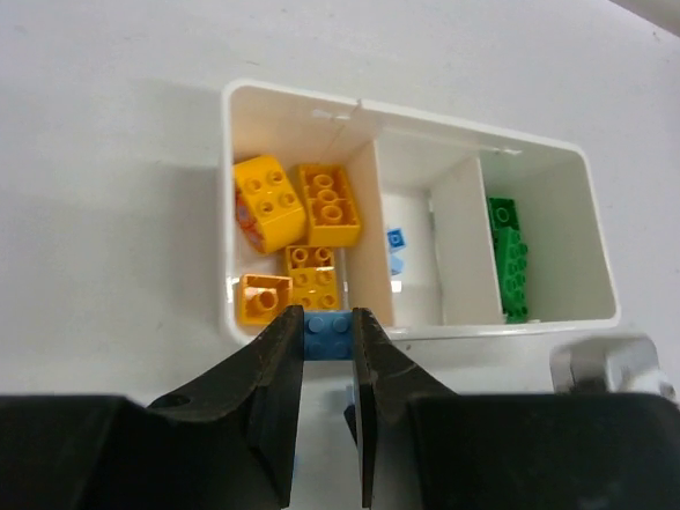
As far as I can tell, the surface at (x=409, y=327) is 0.242 meters from the camera.
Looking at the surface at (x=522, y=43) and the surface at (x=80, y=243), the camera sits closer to the surface at (x=80, y=243).
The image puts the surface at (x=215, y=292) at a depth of 0.299 meters.
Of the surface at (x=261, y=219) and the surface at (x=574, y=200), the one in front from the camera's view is the surface at (x=261, y=219).
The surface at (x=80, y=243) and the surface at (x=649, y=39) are 0.767 meters apart.
